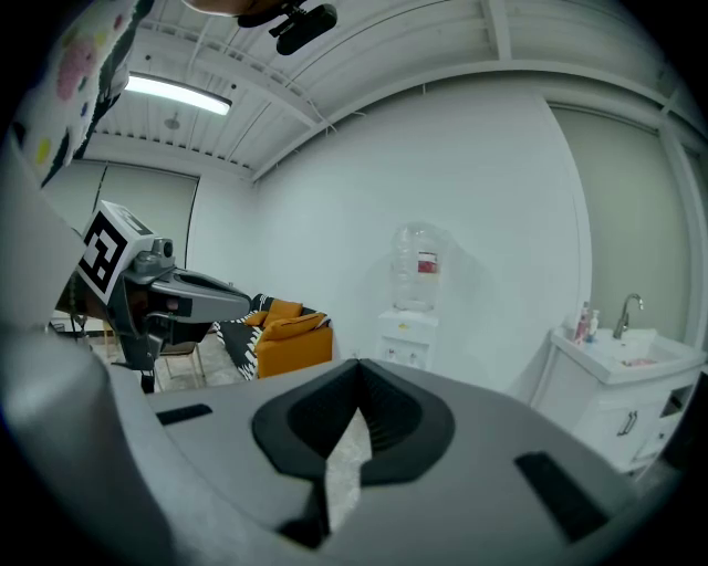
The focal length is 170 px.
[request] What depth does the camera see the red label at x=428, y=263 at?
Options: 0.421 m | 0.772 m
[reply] 0.772 m
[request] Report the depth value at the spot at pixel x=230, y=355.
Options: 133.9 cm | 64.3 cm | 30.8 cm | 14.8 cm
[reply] 133.9 cm
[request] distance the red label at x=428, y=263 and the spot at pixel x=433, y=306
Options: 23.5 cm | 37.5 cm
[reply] 23.5 cm
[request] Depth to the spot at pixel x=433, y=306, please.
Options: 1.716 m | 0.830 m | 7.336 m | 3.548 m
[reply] 0.830 m
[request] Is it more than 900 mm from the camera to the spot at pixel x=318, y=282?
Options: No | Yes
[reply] Yes
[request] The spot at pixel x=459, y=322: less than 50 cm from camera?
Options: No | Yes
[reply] No
